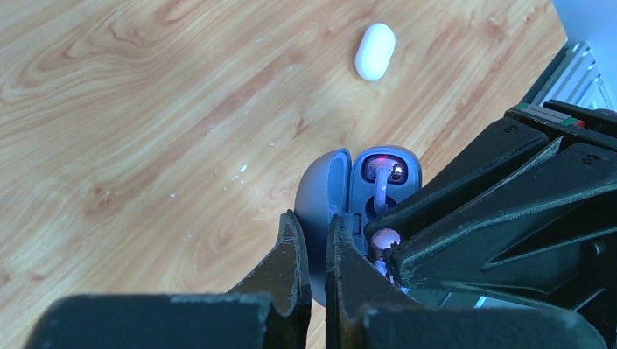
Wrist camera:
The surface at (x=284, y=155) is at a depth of 39.3 cm.
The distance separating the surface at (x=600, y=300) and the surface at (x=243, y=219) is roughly 29.2 cm.
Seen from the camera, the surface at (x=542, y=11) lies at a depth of 60.2 cm.
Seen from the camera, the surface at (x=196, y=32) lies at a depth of 35.1 cm.
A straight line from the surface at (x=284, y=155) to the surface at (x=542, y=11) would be 51.9 cm long.
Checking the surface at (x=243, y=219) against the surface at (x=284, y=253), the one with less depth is the surface at (x=284, y=253).
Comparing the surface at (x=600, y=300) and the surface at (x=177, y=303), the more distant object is the surface at (x=600, y=300).
